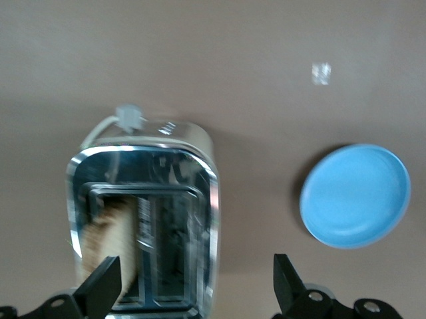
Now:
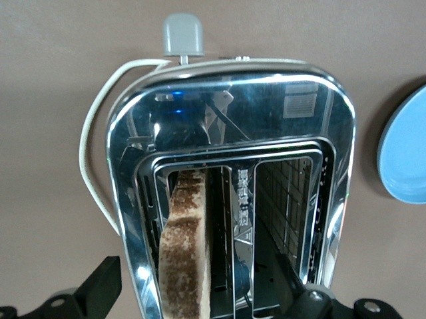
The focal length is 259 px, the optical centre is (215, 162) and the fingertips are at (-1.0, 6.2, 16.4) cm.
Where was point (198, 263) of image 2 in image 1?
[103, 247]
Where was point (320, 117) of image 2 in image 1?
[188, 174]
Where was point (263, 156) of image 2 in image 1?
[155, 192]
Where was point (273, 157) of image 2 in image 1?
[161, 194]
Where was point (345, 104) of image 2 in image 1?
[203, 168]
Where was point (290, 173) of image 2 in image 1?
[178, 206]
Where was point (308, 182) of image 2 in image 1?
[189, 213]
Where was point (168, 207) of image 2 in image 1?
[99, 215]
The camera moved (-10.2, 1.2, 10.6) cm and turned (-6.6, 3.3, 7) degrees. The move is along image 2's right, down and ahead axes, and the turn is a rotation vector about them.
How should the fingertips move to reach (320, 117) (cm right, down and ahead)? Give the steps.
Match in image 1: (188, 174)
Lens distortion: small
With the camera's turn undone = (188, 174) rotated by (6.6, -3.3, -7) degrees = (173, 148)
Parallax in x = 173 - 320 = -147 px
Pixels from centre = 173 - 215 = -42 px
Depth = (focal length * move right - pixels from centre * move ahead) / parallax = (259 * (-10.2) - (-42) * 10.6) / (-147) = (-2641.8 - (-445.2)) / (-147) = -2196.6 / (-147) = 14.9 cm
Right of the camera = (x - centre x) * depth / focal length = (320 - 215) * 14.9 / 259 = 6.0 cm
Down from the camera = (y - centre y) * depth / focal length = (117 - 162) * 14.9 / 259 = -2.6 cm
Offset = (right, down, depth) - fingertips = (6.0, -2.6, 14.9) - (-1.0, 6.2, 16.4) = (7.0, -8.8, -1.5) cm
Between the fingers? no
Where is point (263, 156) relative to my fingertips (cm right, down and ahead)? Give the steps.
Match in image 1: (155, 192)
Lens distortion: small
With the camera's turn undone = (155, 192) rotated by (6.6, -3.3, -7) degrees = (142, 170)
Parallax in x = 142 - 263 = -121 px
Pixels from centre = 142 - 215 = -73 px
Depth = (focal length * move right - pixels from centre * move ahead) / parallax = (259 * (-10.2) - (-73) * 10.6) / (-121) = (-2641.8 - (-773.8)) / (-121) = -1868 / (-121) = 15.4 cm
Right of the camera = (x - centre x) * depth / focal length = (263 - 215) * 15.4 / 259 = 2.9 cm
Down from the camera = (y - centre y) * depth / focal length = (156 - 162) * 15.4 / 259 = -0.4 cm
Offset = (right, down, depth) - fingertips = (2.9, -0.4, 15.4) - (-1.0, 6.2, 16.4) = (3.9, -6.6, -1.0) cm
Between the fingers? no
